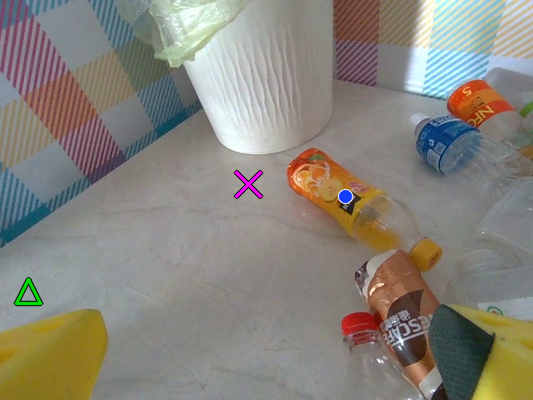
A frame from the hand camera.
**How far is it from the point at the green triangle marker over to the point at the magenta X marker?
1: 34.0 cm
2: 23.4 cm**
1

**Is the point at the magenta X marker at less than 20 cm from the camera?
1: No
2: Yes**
1

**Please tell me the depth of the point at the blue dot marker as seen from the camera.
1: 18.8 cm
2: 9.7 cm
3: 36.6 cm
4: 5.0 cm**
3

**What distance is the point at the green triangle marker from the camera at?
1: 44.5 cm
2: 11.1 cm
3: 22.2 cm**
1

